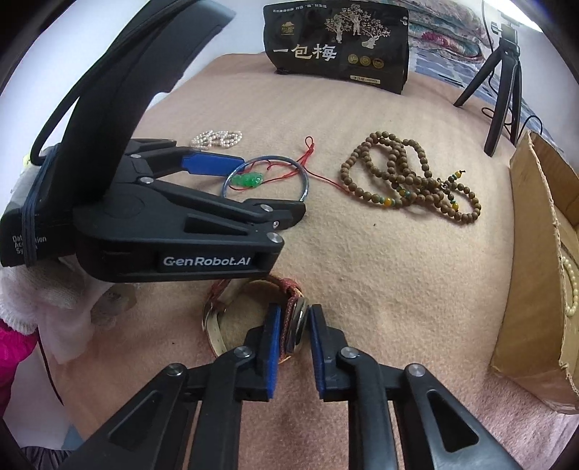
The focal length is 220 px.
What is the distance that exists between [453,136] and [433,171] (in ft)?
0.311

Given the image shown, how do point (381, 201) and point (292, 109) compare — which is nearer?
point (381, 201)

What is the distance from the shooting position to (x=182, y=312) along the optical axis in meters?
0.135

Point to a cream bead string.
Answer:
[572, 286]

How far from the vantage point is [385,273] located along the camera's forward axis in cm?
12.8

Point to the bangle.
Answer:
(304, 178)

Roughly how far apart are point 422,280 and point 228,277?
0.114 meters

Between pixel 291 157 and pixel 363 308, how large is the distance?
14.1cm

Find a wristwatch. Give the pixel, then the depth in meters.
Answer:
(294,318), 0.109 meters

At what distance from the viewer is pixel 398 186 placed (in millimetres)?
150

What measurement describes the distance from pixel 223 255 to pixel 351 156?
0.483 feet

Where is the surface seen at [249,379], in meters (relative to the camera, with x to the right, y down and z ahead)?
(-0.014, 0.043, 0.065)

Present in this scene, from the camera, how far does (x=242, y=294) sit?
13.5cm

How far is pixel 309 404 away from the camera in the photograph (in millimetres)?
100

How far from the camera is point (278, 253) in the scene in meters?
0.093

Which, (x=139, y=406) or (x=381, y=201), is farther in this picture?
(x=381, y=201)

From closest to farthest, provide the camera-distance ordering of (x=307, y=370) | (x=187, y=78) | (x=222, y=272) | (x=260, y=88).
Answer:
(x=222, y=272) < (x=307, y=370) < (x=260, y=88) < (x=187, y=78)

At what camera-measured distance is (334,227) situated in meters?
0.147

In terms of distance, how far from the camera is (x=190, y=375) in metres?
0.065

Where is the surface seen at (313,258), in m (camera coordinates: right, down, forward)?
(0.014, 0.005, 0.139)
